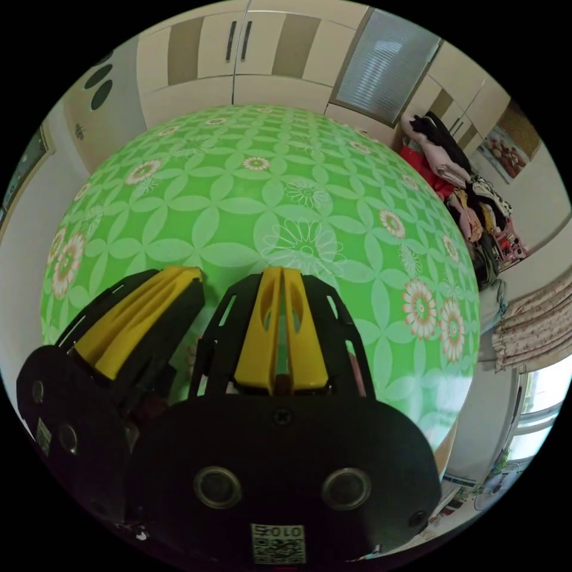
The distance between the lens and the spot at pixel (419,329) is 22.2cm.
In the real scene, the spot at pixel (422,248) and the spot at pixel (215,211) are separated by 41.9cm, point to point.
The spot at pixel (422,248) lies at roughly 29.0cm from the camera.
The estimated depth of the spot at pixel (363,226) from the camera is 26.3cm.
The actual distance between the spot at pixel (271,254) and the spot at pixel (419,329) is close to 27.0cm.
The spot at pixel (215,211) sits 21.9cm from the camera.
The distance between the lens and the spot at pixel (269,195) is 24.5cm.
